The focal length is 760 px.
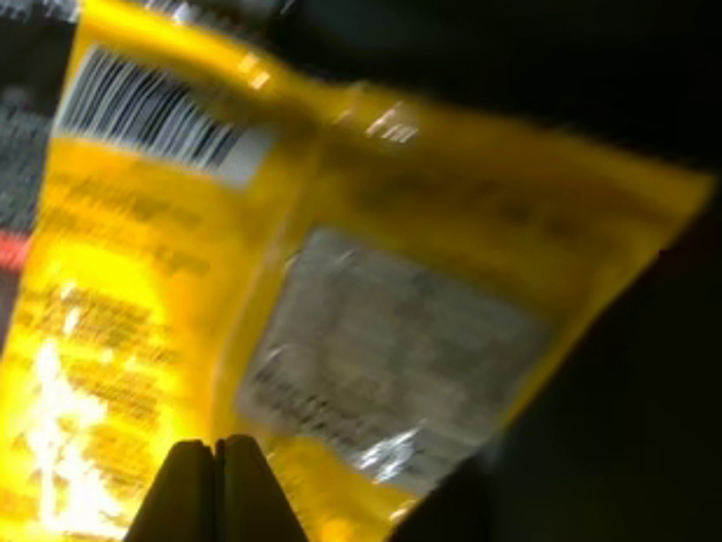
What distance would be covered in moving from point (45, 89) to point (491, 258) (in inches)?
3.71

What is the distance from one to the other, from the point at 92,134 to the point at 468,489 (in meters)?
0.11

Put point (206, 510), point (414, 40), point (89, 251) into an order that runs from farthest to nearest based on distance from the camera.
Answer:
1. point (414, 40)
2. point (89, 251)
3. point (206, 510)

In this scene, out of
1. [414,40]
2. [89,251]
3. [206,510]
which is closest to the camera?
[206,510]

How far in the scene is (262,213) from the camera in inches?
5.47

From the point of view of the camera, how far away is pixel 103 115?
0.443 ft

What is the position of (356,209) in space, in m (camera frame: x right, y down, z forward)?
(-0.001, -0.011, 0.142)

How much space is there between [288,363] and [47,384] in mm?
46

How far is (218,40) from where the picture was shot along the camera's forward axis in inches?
5.57

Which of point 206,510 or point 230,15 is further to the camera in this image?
point 230,15

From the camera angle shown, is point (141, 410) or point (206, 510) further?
point (141, 410)

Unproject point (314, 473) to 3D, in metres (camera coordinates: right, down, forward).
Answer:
(-0.009, 0.037, 0.143)

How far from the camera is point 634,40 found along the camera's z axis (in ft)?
0.52

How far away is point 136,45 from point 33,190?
0.124 feet

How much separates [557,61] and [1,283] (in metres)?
0.12

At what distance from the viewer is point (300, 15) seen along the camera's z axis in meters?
0.16

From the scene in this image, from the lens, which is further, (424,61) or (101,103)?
(424,61)

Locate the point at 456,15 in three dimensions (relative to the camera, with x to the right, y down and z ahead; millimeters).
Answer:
(19, -52, 159)

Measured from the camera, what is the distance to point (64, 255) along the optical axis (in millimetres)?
136

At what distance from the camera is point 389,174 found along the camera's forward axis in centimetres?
14.4

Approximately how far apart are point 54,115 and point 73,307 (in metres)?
0.04

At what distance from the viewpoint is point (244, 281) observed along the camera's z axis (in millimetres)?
139

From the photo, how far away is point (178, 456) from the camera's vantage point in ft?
0.28
